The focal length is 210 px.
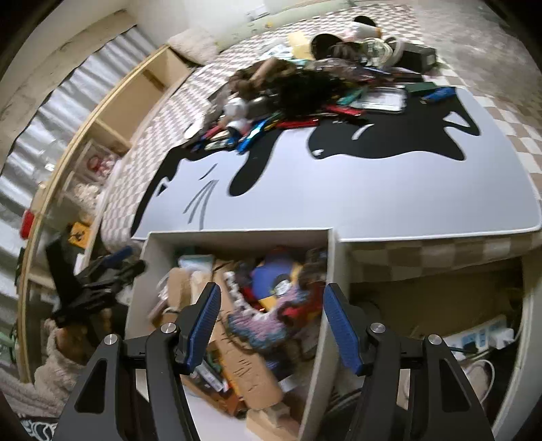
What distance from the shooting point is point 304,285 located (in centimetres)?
17.3

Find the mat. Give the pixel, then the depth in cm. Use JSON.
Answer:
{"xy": [372, 189], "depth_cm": 21.1}

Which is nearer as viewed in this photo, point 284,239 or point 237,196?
point 284,239

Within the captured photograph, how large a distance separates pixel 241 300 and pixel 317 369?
9.8 centimetres

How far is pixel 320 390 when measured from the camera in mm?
137

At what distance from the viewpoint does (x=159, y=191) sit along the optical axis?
451mm

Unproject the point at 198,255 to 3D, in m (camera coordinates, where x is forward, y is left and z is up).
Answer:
(0.297, 0.111, -0.033)

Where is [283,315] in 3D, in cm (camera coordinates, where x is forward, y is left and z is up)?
(17.0, -0.9, -7.0)

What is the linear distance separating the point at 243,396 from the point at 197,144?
0.52 metres

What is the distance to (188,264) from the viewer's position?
0.30 metres

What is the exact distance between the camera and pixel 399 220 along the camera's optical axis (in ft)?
0.60

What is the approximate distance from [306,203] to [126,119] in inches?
49.74

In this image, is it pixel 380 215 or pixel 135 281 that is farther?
pixel 135 281

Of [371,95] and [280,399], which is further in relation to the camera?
[371,95]

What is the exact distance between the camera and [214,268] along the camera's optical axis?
27.9 centimetres

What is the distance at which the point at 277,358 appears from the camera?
19.0cm

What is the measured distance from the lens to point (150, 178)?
20.55 inches

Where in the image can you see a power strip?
[480,333]

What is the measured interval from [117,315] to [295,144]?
0.47 metres
